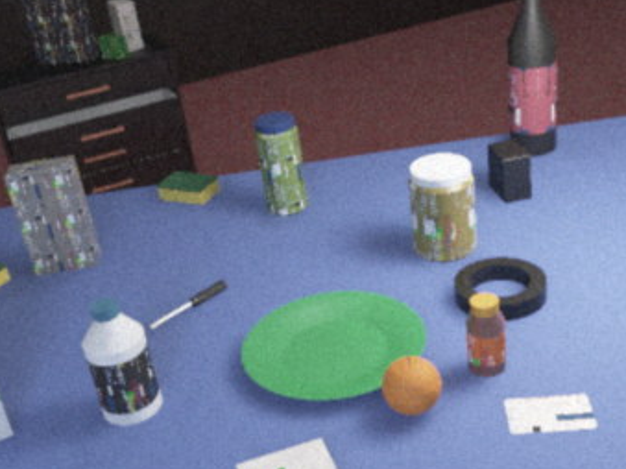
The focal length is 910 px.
the spot at pixel [108, 198] vs the spot at pixel [527, 168] closest:
the spot at pixel [527, 168]
distance to the jar at [442, 207] minus distance to the spot at pixel [325, 455]:
0.3 metres
the box at [52, 215] camera range:
1.3 metres
the spot at pixel [488, 216] camera range:
1.3 metres
